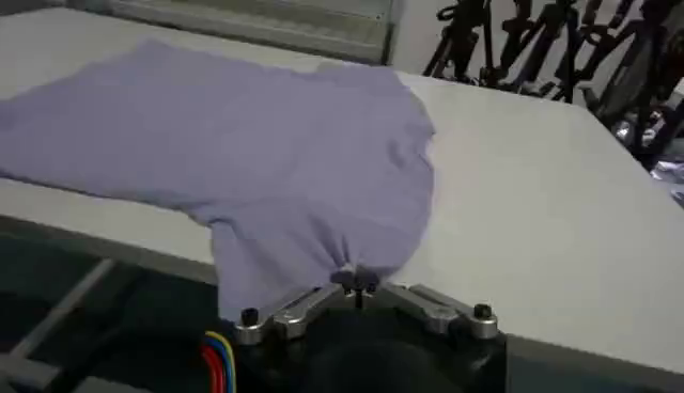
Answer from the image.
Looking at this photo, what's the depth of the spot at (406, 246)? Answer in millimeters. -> 338
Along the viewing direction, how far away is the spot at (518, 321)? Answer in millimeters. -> 289
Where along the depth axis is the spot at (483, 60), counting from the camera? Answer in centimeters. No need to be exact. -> 126
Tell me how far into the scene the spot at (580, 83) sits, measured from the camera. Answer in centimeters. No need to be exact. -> 134
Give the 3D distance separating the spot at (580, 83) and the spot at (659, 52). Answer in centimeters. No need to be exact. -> 26
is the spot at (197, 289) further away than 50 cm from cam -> Yes.
